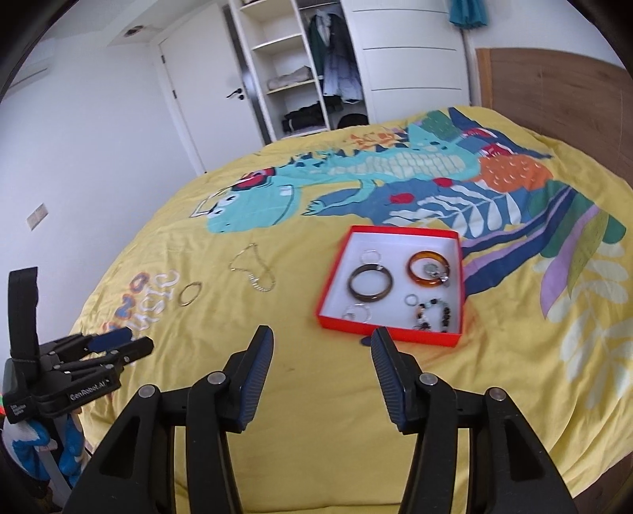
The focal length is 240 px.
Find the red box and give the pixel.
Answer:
[394, 331]

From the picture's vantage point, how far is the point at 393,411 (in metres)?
0.070

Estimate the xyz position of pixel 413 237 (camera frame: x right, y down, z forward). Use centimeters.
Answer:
(16.7, -6.0, 42.4)

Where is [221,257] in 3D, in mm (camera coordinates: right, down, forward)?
(-245, -31, 559)

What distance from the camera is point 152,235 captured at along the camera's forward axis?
0.809m

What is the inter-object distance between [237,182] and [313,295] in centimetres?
74.6

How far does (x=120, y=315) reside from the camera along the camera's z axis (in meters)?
0.488

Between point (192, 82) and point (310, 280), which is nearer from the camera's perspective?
point (310, 280)

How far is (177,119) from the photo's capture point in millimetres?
1820

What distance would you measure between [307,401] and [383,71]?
1672 mm

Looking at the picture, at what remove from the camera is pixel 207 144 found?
2014mm

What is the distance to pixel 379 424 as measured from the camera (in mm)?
238

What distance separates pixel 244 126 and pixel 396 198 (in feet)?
6.104

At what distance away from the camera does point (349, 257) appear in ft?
1.480

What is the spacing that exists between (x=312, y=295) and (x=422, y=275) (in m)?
0.187

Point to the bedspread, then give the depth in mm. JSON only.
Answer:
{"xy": [301, 380], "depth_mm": 306}

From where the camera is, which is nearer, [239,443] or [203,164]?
[239,443]

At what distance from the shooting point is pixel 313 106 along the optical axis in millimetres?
1453

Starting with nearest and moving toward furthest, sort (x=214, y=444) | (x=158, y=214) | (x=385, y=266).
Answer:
(x=214, y=444)
(x=385, y=266)
(x=158, y=214)
